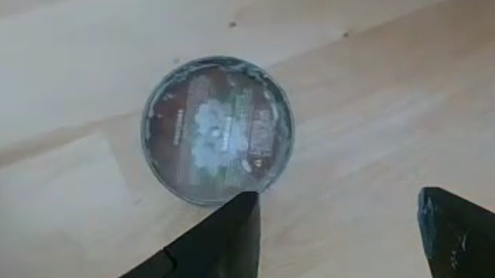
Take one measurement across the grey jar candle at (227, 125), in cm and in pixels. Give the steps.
True span: about 7.6 cm
Endpoints: (143, 152), (288, 107)
Span in the image = sqrt((288 - 143)^2 + (152 - 107)^2) = 152 px
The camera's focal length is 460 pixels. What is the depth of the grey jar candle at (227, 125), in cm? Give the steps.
Distance from the camera = focal length * true span / span in the image = 460 * 7.6 / 152 = 23.0 cm
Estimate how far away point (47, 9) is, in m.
0.310
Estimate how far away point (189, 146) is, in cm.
23.0
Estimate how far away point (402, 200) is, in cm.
33.6
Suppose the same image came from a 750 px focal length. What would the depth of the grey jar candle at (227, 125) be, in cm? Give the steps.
Distance from the camera = focal length * true span / span in the image = 750 * 7.6 / 152 = 37.5 cm
